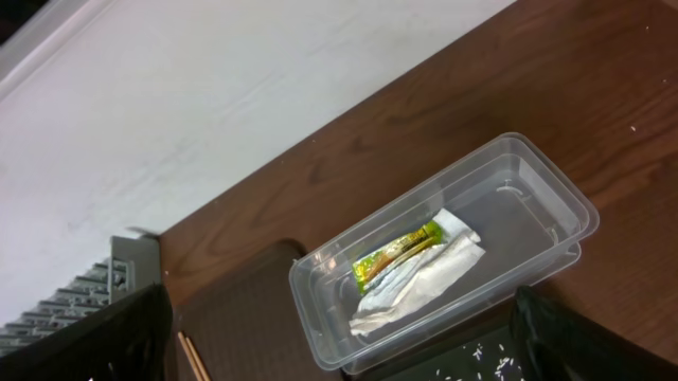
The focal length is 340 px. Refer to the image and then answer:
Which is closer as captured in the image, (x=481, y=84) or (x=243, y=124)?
(x=481, y=84)

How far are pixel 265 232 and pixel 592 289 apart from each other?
46.5cm

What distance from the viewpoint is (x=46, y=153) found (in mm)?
506

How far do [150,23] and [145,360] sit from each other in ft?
1.49

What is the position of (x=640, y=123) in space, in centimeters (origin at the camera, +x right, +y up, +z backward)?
(36.5, 7.9, -40.8)

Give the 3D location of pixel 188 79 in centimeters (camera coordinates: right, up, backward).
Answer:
(-21.0, 15.5, -48.6)

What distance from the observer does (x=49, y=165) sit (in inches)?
20.51

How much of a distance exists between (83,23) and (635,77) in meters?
0.68

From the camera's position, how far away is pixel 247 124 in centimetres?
57.9

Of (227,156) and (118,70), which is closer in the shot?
(118,70)

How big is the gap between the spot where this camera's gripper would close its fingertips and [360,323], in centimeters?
37.0

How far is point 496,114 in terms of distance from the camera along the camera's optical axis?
0.49 m

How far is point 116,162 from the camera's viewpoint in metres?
0.55

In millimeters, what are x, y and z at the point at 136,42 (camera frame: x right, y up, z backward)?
(-252, 185, -430)

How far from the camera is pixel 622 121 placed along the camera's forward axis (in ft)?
1.37

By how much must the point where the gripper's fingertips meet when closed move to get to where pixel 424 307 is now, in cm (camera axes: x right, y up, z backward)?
(11.1, -11.3, -33.4)

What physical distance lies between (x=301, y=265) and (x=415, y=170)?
0.22 m

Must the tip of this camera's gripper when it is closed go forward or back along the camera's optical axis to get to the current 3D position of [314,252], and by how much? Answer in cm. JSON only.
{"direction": "forward", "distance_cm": 34.8}

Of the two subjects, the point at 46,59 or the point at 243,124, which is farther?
the point at 243,124

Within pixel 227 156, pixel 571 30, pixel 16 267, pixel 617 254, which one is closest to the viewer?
pixel 617 254

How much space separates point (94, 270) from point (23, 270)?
0.17 metres

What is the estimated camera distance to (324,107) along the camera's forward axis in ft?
1.98

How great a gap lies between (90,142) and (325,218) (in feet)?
1.23

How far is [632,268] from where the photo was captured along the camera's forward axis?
35.9cm

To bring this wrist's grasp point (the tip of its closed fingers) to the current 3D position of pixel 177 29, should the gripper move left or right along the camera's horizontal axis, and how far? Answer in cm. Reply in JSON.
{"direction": "left", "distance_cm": 20.1}

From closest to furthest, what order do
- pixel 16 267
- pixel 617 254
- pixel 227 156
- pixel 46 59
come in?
pixel 617 254
pixel 46 59
pixel 227 156
pixel 16 267

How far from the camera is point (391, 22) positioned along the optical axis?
518 mm
